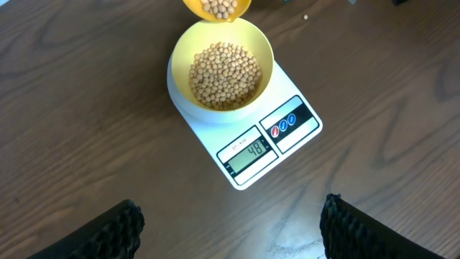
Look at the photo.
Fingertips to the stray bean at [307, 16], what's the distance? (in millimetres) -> It's 364mm.
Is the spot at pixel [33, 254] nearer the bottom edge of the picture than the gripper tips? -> Yep.
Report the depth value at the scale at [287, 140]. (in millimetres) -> Roughly 319mm.
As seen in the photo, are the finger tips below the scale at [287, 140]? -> Yep.
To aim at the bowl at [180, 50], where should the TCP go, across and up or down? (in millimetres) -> 61mm left and 34mm up.
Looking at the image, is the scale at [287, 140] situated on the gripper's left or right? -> Right, I think.
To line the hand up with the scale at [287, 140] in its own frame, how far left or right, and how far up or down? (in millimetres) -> You'd move 77mm right and 82mm down.
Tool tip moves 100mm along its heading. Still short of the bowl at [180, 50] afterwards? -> Yep.
